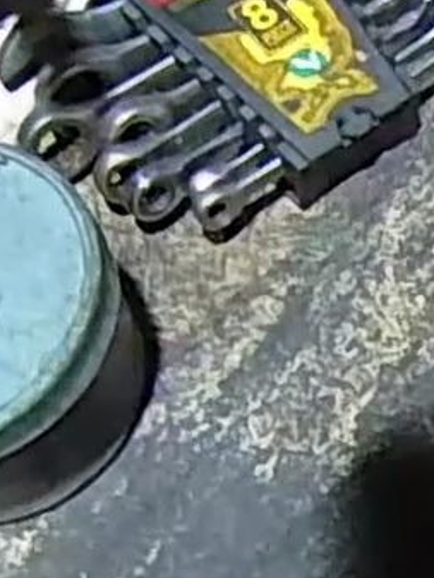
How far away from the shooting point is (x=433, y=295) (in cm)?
44.4

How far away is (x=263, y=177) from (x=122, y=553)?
14.6 cm

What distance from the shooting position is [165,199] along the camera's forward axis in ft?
1.47

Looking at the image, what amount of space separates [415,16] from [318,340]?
0.14 m

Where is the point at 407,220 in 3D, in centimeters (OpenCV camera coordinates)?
(7.7, -2.8, 45.2)

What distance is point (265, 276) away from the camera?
0.45 meters

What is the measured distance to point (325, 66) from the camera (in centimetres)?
44.3

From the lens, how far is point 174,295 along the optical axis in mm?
450

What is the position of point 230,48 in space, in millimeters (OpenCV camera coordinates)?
(5, -97, 450)

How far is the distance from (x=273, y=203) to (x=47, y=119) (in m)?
0.10

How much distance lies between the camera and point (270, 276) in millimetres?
450

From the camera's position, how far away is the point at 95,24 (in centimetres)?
46.6

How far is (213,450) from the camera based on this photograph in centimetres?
42.6

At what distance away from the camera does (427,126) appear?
46.6 cm

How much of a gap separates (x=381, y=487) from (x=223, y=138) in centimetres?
15.0

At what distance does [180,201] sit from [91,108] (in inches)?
2.04

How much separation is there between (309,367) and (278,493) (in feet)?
0.15

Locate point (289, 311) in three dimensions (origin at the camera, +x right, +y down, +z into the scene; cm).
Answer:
(2.8, 0.8, 44.1)
